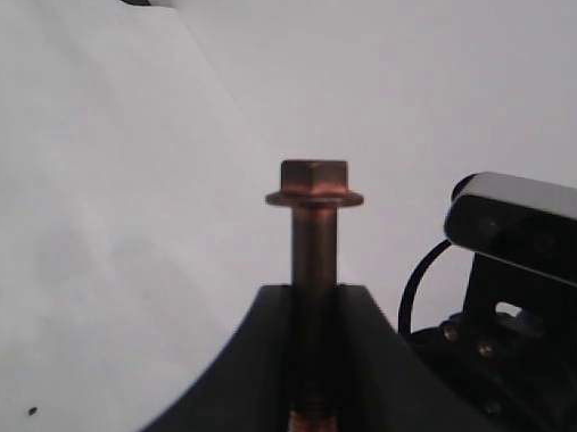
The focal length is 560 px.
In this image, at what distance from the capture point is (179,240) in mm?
473

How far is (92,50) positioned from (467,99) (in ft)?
1.334

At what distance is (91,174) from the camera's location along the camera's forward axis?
0.432m

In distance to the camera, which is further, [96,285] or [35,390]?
[96,285]

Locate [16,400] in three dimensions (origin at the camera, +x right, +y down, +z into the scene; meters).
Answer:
(-0.132, 0.090, 0.289)

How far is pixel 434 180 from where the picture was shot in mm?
668

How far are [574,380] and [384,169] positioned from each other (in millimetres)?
526

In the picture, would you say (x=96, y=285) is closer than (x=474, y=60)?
Yes

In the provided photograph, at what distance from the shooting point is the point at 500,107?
623 millimetres

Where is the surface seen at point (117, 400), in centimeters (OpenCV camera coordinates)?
(-9.7, 10.5, 33.6)

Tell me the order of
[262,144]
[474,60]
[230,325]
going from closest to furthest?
[230,325] < [474,60] < [262,144]

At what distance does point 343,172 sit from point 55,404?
0.256 metres

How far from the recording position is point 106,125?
0.485 metres

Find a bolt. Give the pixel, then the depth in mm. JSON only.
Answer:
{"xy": [314, 223], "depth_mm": 108}

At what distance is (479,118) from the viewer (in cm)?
63.4

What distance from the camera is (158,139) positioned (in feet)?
1.778

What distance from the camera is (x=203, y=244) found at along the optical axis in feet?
1.633

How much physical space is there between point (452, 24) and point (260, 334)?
2.020ft
